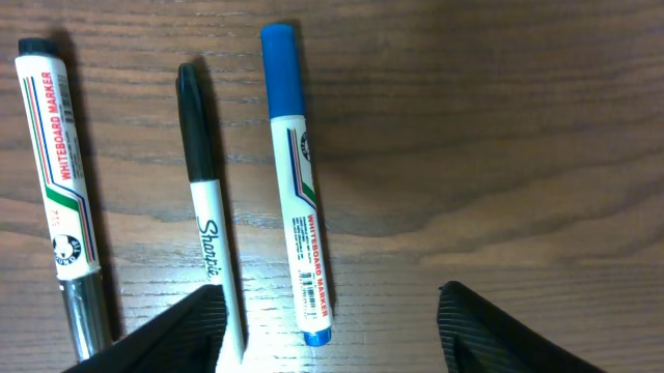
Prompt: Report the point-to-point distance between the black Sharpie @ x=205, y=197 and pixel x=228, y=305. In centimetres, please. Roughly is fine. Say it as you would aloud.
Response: Five centimetres

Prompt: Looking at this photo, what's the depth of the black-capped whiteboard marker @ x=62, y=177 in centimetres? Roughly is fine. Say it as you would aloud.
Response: Fourteen centimetres

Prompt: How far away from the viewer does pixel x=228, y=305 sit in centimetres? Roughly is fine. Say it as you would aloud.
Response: Fifteen centimetres

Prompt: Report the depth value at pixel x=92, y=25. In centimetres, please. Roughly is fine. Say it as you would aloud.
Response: Fifteen centimetres

